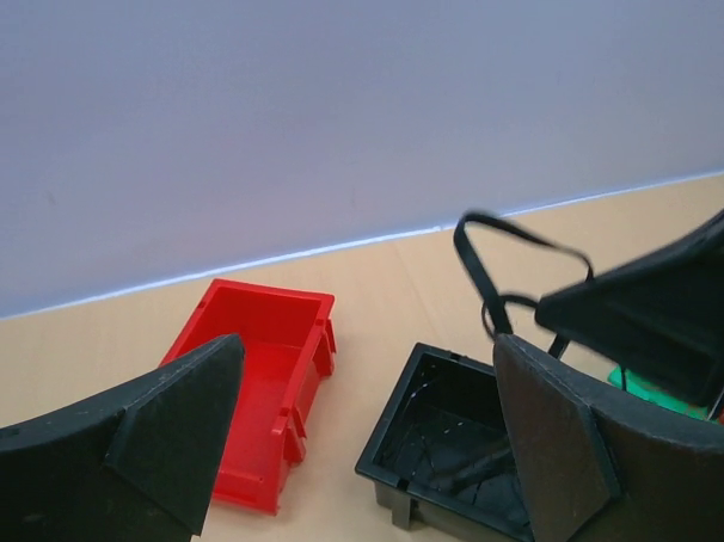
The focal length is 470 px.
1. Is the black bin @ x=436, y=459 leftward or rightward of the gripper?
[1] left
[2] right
2
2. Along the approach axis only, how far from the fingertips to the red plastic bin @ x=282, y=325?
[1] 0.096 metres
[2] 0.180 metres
2
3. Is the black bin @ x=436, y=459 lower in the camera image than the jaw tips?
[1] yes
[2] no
1
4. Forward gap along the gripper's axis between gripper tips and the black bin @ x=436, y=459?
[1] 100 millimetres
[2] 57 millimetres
2
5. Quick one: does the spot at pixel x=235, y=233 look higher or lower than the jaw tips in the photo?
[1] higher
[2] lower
1
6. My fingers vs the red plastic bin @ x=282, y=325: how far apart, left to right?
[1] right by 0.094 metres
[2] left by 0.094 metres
2
